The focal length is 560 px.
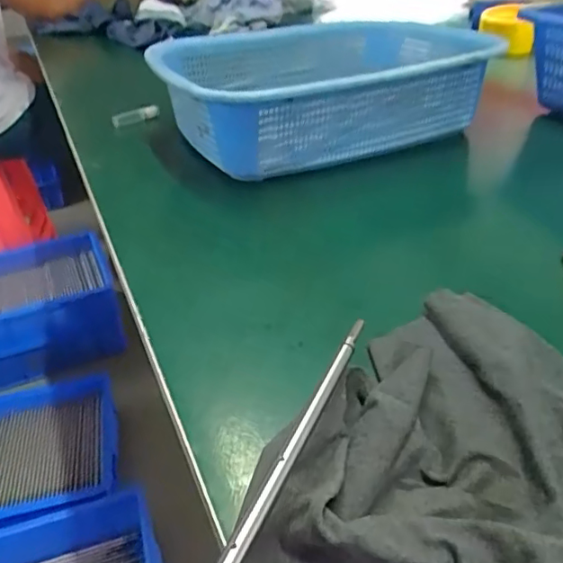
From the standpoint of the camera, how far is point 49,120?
118.5 cm

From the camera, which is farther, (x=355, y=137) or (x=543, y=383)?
(x=355, y=137)

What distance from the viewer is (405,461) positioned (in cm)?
25.3

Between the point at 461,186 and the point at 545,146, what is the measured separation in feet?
0.376

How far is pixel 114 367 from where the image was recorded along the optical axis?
1.169 m

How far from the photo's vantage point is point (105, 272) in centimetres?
128.7

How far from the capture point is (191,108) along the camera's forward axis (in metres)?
0.493

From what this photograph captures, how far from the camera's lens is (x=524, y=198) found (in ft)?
2.161

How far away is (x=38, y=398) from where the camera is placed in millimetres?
1151

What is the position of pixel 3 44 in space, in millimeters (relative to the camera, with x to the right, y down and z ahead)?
(-560, -477, 1129)

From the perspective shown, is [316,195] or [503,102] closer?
[316,195]

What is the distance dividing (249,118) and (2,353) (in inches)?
37.20

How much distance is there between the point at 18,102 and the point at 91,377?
1.966 ft

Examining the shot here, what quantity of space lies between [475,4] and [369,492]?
2.959 feet

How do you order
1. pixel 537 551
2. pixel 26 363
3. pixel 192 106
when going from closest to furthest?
pixel 537 551 < pixel 192 106 < pixel 26 363

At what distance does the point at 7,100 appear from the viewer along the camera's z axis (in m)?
1.169

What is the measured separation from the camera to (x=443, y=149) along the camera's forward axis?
0.601m

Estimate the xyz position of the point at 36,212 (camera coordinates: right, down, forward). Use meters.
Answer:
(-0.634, -0.178, 1.452)

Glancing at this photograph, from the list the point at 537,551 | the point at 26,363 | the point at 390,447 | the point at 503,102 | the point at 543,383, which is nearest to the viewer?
the point at 537,551

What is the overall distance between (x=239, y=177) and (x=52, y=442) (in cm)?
85.8

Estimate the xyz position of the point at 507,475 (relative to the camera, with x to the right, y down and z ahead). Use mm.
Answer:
(102, 87, 252)

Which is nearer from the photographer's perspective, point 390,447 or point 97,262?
point 390,447

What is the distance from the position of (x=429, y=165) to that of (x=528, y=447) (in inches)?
16.43
